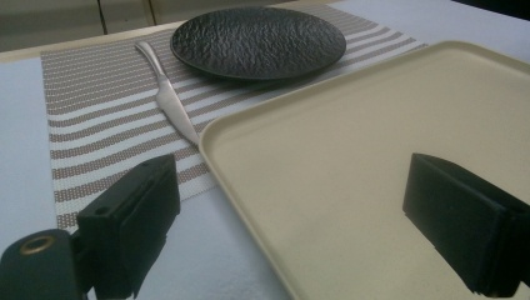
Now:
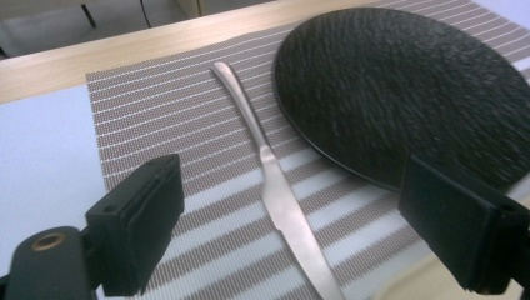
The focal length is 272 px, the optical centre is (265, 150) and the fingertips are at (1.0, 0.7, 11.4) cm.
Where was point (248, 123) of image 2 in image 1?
[155, 68]
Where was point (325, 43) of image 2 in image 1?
[216, 26]
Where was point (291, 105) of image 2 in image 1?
[181, 50]
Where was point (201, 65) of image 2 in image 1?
[129, 45]
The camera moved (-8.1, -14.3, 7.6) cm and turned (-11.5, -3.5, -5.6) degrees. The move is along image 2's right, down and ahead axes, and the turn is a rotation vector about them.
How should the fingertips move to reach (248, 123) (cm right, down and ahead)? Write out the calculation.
Match in image 1: (155, 68)
Lens distortion: small
With the camera's turn undone = (155, 68) rotated by (11.5, 3.5, 5.6) degrees = (177, -4)
Disparity in y = -4 − 123 = -127 px
Pixels from centre = -4 − 150 = -154 px
Depth = (focal length × move down − pixels from centre × move ahead) / disparity = (272 × (-14.3) − (-154) × 7.6) / (-127) = (-3889.6 − (-1170.4)) / (-127) = -2719.2 / (-127) = 21.4 cm
Right of the camera = (x − centre x) × depth / focal length = (248 − 265) × 21.4 / 272 = -1.3 cm
Down from the camera = (y − centre y) × depth / focal length = (123 − 150) × 21.4 / 272 = -2.1 cm
From the fingertips = (right, down, depth) − fingertips = (-1.3, -2.1, 21.4) − (1.0, 0.7, 11.4) = (-2.3, -2.8, 10.0) cm
If I closed now, would that point be between the fingertips? no
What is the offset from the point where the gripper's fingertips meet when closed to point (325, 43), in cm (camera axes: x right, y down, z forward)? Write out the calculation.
Match in image 1: (216, 26)
Lens distortion: small
With the camera's turn undone = (216, 26) rotated by (11.5, 3.5, 5.6) degrees = (245, -50)
Disparity in y = -50 − 43 = -93 px
Pixels from centre = -50 − 150 = -200 px
Depth = (focal length × move down − pixels from centre × move ahead) / disparity = (272 × (-14.3) − (-200) × 7.6) / (-93) = (-3889.6 − (-1520)) / (-93) = -2369.6 / (-93) = 25.5 cm
Right of the camera = (x − centre x) × depth / focal length = (325 − 265) × 25.5 / 272 = 5.6 cm
Down from the camera = (y − centre y) × depth / focal length = (43 − 150) × 25.5 / 272 = -10.0 cm
From the fingertips = (right, down, depth) − fingertips = (5.6, -10.0, 25.5) − (1.0, 0.7, 11.4) = (4.6, -10.7, 14.1) cm
If I closed now, would that point be between the fingertips? no
